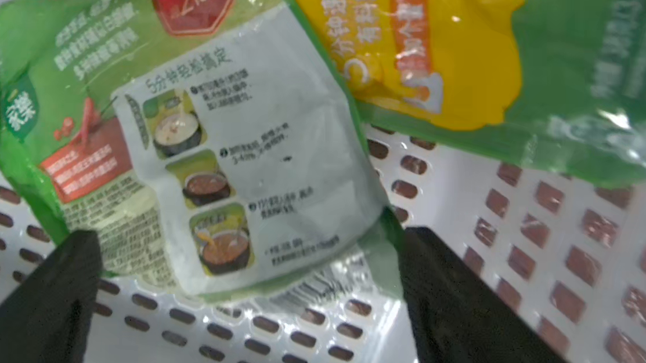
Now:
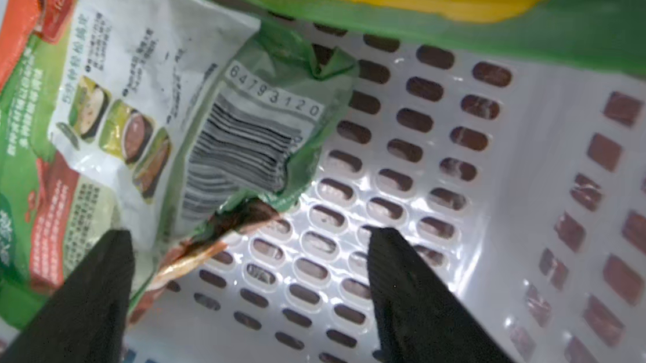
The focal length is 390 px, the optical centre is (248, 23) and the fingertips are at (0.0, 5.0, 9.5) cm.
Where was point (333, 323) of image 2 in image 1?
[289, 349]
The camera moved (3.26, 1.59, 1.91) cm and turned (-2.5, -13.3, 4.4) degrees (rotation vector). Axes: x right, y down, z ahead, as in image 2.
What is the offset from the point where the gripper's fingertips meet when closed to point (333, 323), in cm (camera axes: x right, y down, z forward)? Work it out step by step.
Match in image 1: (289, 349)
Lens distortion: small
With the camera's turn undone = (289, 349) rotated by (2.5, 13.3, -4.4) degrees = (407, 332)
Parallax in x = 407 − 333 = 74 px
Pixels from centre = 407 − 248 = 159 px
Depth = (focal length × move right − pixels from centre × move ahead) / parallax = (390 × 3.26 − 159 × 1.91) / 74 = (1271.4 − 303.69) / 74 = 967.71 / 74 = 13.1 cm
Right of the camera ≈ 2.9 cm
Down from the camera ≈ 9.5 cm
Offset = (right, down, depth) − fingertips = (2.9, 9.5, 13.1) − (0.0, 5.0, 9.5) = (2.9, 4.5, 3.6) cm
Would closing now pinch that exact spot? no
